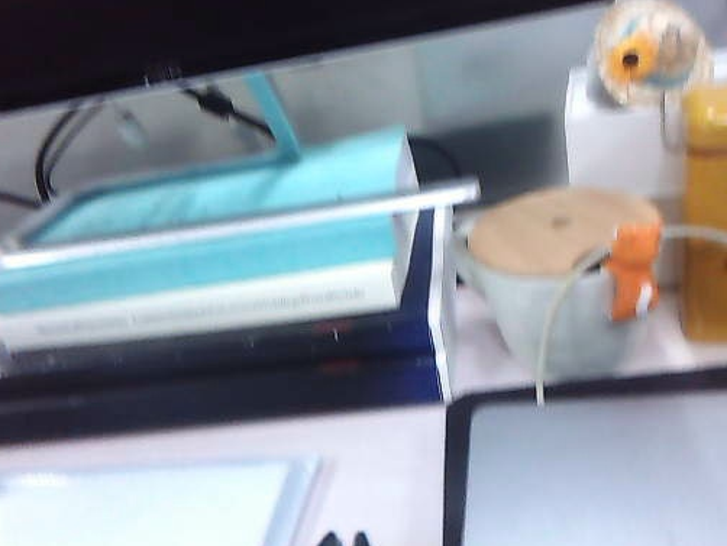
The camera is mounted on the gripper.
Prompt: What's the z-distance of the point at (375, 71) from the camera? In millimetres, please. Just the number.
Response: 562

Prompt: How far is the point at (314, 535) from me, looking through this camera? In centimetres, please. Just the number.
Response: 30

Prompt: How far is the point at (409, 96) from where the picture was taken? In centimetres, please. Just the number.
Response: 57

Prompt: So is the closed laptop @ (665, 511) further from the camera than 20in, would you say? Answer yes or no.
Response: no

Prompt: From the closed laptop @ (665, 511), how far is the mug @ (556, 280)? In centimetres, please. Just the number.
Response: 12

